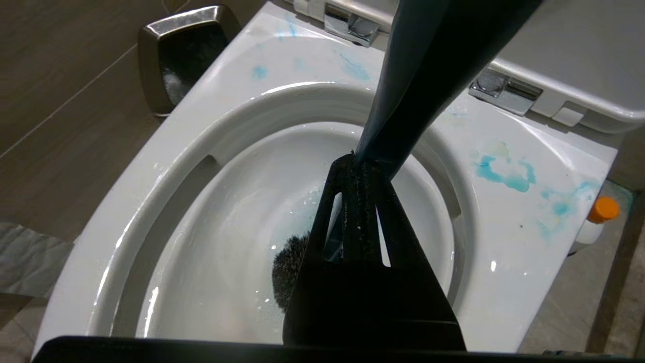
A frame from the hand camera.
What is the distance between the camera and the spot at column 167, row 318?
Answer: 34.0 cm.
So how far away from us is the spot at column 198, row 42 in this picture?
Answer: 60.4 cm.
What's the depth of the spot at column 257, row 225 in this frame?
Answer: 42.6 cm.
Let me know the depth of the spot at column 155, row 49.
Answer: 55.1 cm.
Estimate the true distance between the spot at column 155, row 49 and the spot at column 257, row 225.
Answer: 37.3 cm.
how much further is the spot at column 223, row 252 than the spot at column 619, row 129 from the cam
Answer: 12.3 cm.
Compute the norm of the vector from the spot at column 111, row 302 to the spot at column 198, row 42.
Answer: 49.8 cm.
